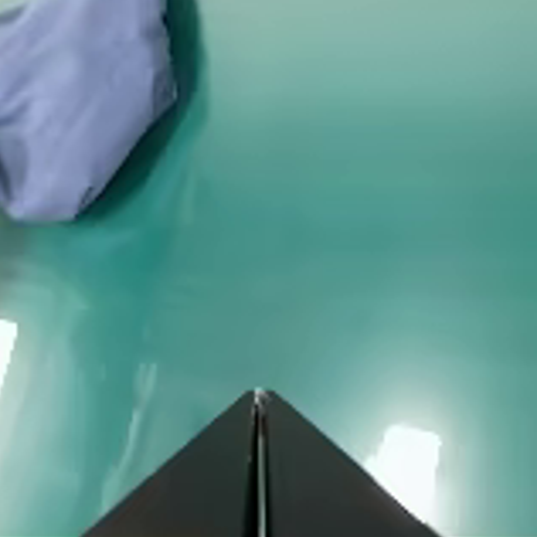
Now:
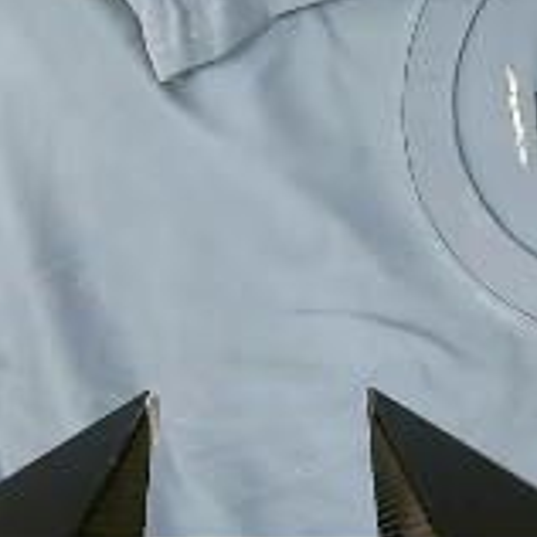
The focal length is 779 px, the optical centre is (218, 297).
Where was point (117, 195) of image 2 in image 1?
[336, 387]
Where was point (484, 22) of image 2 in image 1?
out of view
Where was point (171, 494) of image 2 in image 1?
out of view
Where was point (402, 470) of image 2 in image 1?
on the gripper
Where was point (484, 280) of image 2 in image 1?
out of view
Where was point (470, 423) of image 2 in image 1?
out of view
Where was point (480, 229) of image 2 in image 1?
out of view
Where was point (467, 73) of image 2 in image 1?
out of view
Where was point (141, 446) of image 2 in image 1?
on the gripper
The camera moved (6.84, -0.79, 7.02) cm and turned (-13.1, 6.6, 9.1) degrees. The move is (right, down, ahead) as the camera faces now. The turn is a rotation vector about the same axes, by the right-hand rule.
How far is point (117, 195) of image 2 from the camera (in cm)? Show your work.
Match in image 1: (336, 387)
Lens distortion: small
Corrected for the turn = (336, 387) rotated by (13.1, -6.6, -9.1) degrees = (244, 196)
Parallax in x = 244 − 117 = 127 px
Pixels from centre = 244 − 218 = 26 px
Depth = (focal length × move right − pixels from centre × move ahead) ÷ parallax = (779 × 6.84 − 26 × 7.02) ÷ 127 = (5328.36 − 182.52) ÷ 127 = 5145.84 ÷ 127 = 40.5 cm
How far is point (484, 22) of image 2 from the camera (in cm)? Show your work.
Match in image 1: out of view, so can't triangulate
Depth by eye ≈ 32.2 cm
